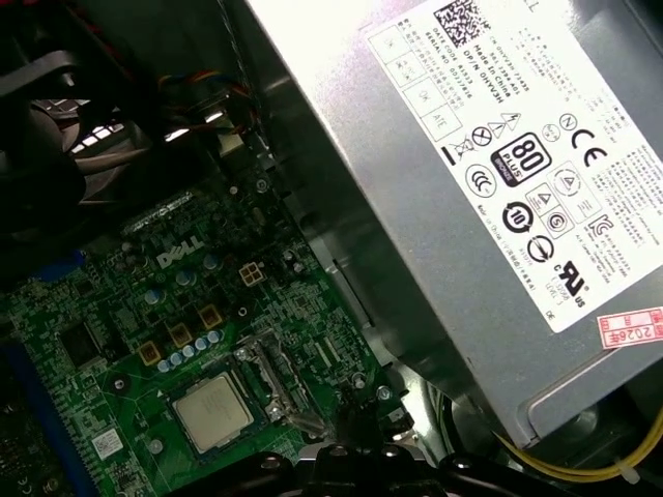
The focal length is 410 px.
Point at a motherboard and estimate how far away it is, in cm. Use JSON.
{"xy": [194, 344], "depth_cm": 21.9}
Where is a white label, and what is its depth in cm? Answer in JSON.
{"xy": [542, 147], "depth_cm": 9.0}
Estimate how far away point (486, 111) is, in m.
0.09
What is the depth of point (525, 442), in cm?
8.3
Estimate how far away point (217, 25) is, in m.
0.14
